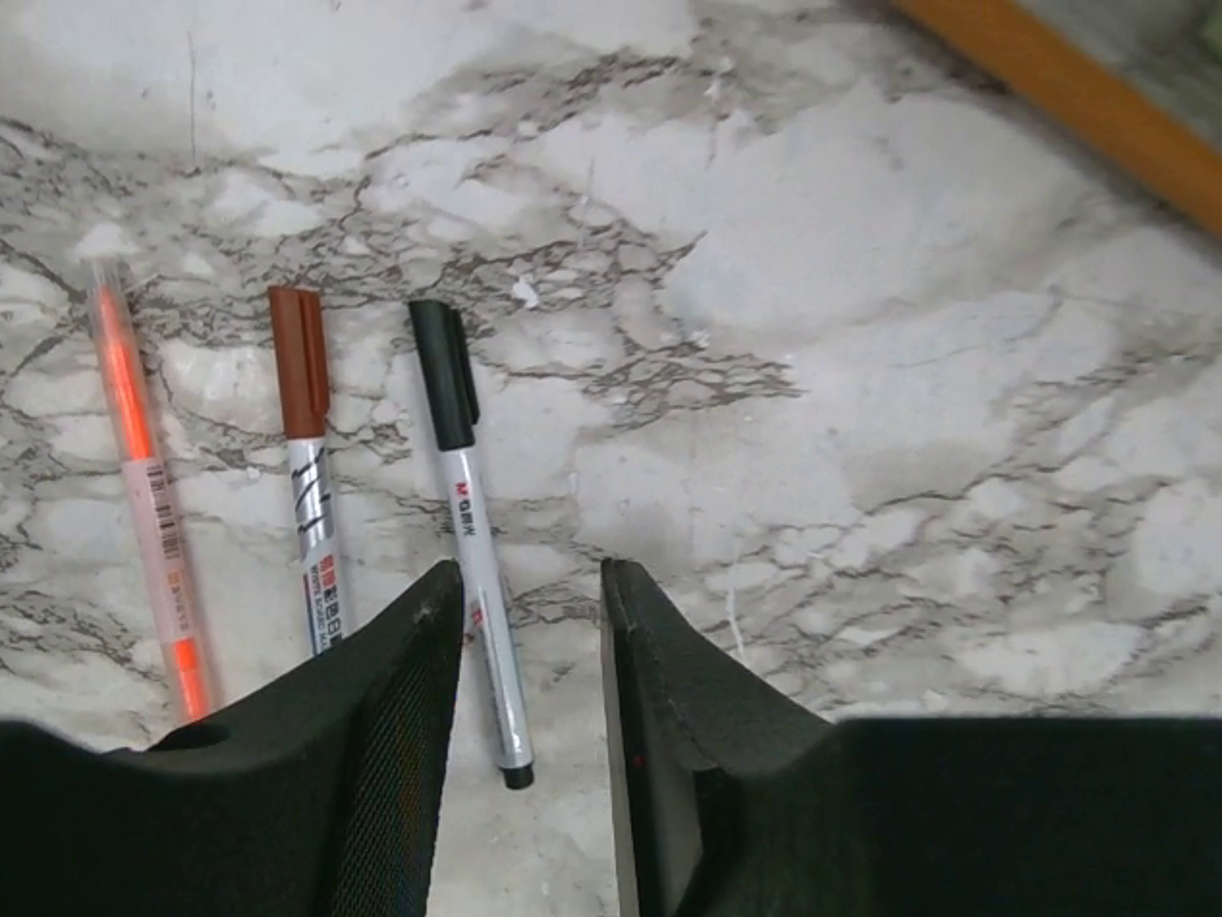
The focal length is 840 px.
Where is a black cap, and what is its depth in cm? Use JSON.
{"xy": [437, 323], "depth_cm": 22.8}
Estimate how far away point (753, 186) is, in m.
0.26
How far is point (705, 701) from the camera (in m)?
0.08
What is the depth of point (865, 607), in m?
0.27
